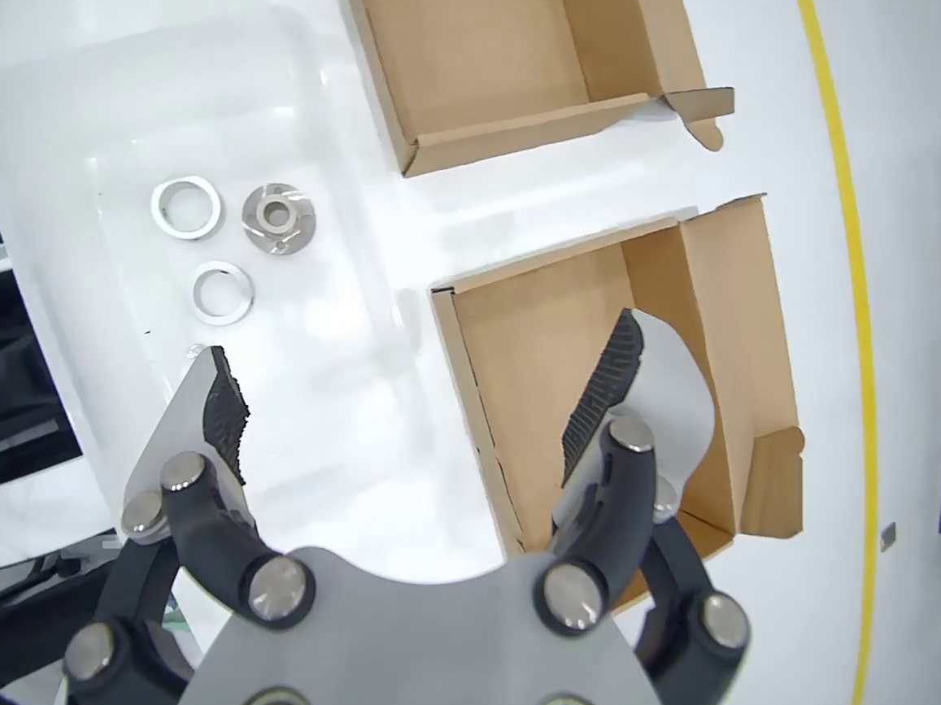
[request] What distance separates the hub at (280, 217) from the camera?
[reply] 30.2 cm.
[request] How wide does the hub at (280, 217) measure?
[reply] 5.8 cm.
